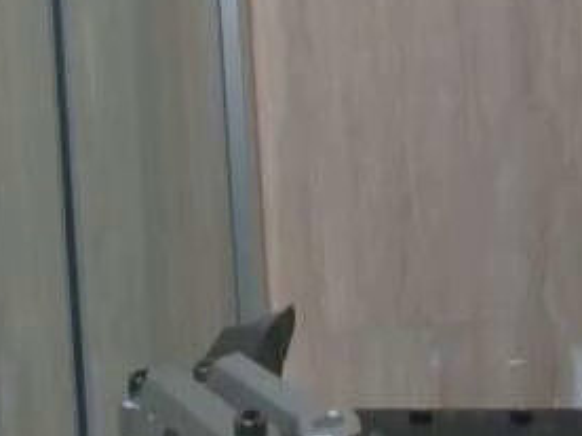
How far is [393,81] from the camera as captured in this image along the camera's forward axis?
817 millimetres

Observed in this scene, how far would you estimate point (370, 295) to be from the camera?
0.822 m

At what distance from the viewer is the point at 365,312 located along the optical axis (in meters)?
0.823

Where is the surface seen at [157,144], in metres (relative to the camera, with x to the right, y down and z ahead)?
(-0.123, -0.054, 0.670)

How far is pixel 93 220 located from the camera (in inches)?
20.88

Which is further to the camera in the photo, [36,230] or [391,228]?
[391,228]

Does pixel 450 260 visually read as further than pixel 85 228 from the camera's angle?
Yes

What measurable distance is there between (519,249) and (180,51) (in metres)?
0.419

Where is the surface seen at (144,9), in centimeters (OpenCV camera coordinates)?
(-13.5, -14.7, 66.0)

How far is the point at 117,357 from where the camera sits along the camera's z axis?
0.572m

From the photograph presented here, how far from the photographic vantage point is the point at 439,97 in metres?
0.805

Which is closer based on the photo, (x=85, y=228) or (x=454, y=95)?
(x=85, y=228)

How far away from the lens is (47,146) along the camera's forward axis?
48.2 centimetres

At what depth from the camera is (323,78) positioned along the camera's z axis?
2.742 ft

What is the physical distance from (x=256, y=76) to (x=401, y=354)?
30.8cm

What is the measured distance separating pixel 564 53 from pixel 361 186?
274 millimetres

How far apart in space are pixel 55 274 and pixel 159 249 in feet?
0.626

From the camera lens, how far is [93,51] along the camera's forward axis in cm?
54.7

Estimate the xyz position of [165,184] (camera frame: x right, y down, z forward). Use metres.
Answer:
(-0.117, -0.026, 0.684)

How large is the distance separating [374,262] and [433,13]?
0.237 metres

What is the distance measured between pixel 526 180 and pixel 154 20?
43.4 centimetres
